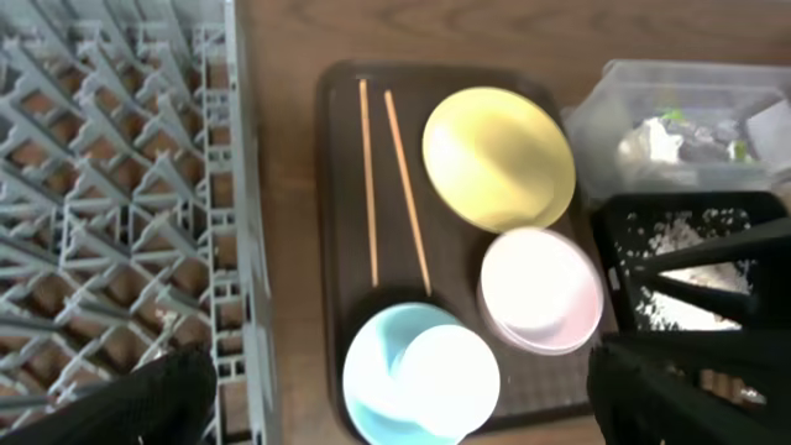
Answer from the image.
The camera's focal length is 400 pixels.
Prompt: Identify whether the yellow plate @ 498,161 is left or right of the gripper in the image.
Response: Right.

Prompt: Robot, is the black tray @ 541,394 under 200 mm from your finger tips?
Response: No.

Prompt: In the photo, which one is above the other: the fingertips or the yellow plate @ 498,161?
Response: The yellow plate @ 498,161.

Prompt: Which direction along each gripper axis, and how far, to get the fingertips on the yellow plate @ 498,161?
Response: 118 mm right; 70 mm down; 385 mm forward.

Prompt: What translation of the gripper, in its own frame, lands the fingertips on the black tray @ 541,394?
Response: 142 mm right; 253 mm down; 209 mm forward.

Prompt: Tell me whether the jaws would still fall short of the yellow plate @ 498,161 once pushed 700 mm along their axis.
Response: No.

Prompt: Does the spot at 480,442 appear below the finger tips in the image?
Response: Yes.

